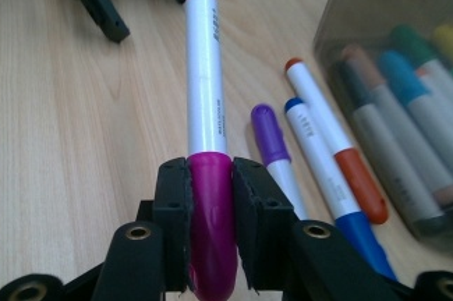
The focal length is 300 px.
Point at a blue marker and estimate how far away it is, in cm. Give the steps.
Pixel: (351, 223)
Edge pixels: (325, 199), (347, 187)
Span in pixels = √((347 − 325)² + (199 − 187)²) = 25 px
Real span ≈ 1.4 cm
Depth = focal length × real span / span in pixels = 300 × 1.4 / 25 = 16.8 cm
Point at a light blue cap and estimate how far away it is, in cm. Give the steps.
Pixel: (406, 85)
Edge pixels: (389, 84), (412, 68)
Span in pixels = √((412 − 389)² + (84 − 68)²) = 28 px
Real span ≈ 1.5 cm
Depth = focal length × real span / span in pixels = 300 × 1.5 / 28 = 16.1 cm
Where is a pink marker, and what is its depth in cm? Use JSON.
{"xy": [212, 266], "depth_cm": 8.8}
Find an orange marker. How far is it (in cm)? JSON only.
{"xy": [346, 155], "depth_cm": 18.8}
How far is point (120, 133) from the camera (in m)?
0.204
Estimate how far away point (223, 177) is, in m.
0.100
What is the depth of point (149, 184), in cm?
18.6
